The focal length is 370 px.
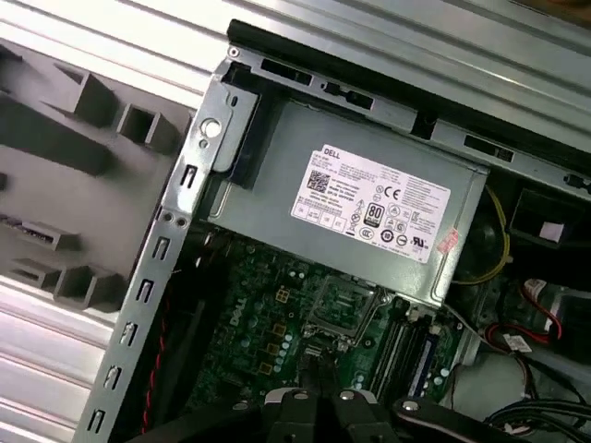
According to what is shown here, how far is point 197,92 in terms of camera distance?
0.356 meters

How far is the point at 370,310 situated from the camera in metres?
0.334

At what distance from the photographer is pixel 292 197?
0.195 m

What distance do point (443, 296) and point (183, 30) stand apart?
13.35 inches

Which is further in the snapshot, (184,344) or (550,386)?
(550,386)

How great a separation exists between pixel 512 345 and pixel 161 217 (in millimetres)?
266

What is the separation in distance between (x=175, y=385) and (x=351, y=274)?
10.9 centimetres

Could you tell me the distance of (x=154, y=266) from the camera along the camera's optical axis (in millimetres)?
179

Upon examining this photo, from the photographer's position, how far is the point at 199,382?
32.9cm

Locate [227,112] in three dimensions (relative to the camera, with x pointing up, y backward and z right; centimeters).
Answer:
(5.7, -18.2, -3.3)

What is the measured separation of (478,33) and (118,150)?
0.373 m

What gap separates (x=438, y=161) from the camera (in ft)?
0.646

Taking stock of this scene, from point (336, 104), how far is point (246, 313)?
0.213m

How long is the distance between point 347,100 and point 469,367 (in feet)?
0.957

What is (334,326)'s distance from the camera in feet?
1.071

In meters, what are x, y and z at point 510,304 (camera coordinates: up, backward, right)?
(-0.073, -0.341, 0.203)

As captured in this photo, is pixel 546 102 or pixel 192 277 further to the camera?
pixel 546 102

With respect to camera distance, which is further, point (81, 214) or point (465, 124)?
point (81, 214)

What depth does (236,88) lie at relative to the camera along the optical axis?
18.3 centimetres

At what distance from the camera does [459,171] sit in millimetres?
197

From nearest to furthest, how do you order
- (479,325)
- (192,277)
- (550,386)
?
(192,277) < (550,386) < (479,325)

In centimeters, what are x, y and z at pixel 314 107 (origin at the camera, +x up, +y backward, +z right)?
(6.4, -19.8, 1.1)

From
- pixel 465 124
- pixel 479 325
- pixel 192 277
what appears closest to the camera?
pixel 465 124
